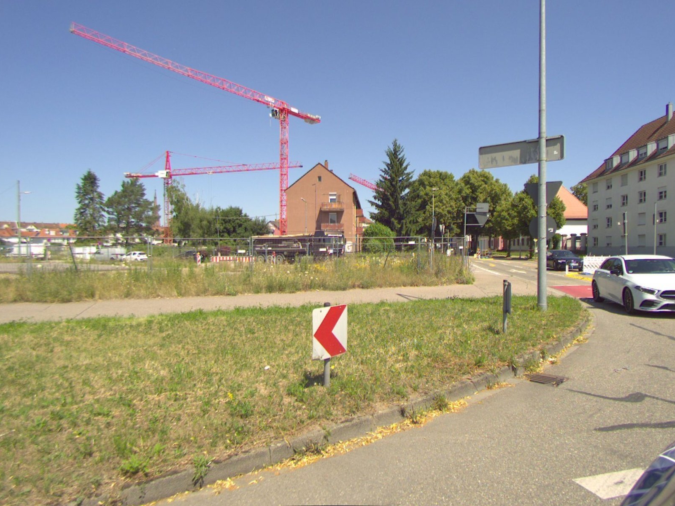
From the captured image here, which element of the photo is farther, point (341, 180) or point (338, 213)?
point (338, 213)

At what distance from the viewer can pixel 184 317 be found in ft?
29.4

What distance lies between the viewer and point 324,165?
5825 centimetres

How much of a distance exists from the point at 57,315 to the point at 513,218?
65092 mm

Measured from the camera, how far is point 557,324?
7592mm

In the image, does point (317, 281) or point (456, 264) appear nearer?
point (317, 281)

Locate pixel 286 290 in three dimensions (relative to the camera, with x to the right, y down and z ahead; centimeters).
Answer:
(-179, 125, 1458)

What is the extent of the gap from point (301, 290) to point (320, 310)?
5534 mm

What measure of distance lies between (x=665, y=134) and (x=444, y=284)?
55.1 metres

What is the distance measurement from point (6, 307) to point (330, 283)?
9632 millimetres

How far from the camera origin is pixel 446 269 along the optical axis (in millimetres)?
17734

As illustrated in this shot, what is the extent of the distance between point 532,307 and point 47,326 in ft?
34.2

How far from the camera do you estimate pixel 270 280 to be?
575 inches

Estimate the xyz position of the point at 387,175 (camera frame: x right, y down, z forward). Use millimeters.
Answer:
(8117, -12167, 68303)

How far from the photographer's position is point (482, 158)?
416 inches

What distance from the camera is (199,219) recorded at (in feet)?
232

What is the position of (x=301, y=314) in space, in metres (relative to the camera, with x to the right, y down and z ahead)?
(-0.77, 1.29, 9.10)

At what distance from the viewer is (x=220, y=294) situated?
13.8 m

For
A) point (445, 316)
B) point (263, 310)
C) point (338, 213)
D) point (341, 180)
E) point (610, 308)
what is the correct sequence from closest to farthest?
point (445, 316) → point (263, 310) → point (610, 308) → point (341, 180) → point (338, 213)

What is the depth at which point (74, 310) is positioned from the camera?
1088 centimetres

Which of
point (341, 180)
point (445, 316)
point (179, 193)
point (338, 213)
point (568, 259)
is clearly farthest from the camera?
point (179, 193)

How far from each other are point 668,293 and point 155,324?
11.1 m

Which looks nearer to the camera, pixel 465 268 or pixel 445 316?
pixel 445 316
